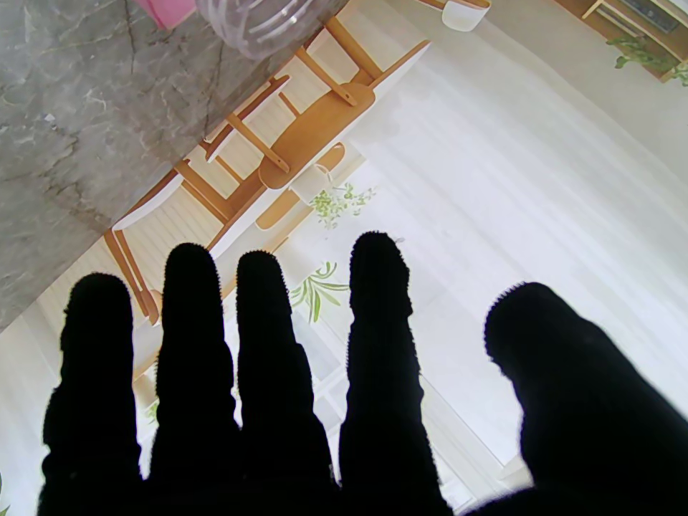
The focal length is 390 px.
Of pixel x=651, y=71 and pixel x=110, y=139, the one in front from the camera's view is pixel x=110, y=139.
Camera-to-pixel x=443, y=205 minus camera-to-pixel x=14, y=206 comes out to 17.5 centimetres.
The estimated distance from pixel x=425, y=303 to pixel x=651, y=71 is 36.1 centimetres.
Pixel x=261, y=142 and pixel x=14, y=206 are 29.0 centimetres apart.
